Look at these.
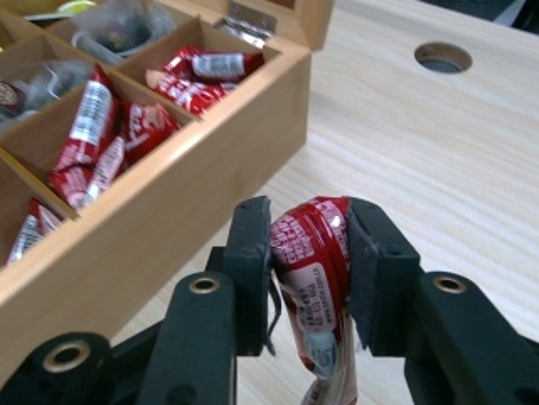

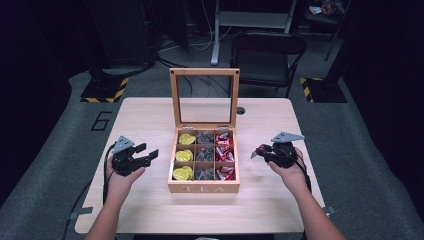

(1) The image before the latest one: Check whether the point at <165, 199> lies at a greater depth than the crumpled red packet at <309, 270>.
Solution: yes
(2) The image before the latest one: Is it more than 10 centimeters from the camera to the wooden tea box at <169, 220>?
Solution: yes
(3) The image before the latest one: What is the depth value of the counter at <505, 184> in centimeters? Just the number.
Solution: 24.0
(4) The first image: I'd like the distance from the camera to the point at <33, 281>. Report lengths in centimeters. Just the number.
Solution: 13.0
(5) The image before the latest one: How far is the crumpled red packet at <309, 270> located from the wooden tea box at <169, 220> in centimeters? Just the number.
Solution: 10.9
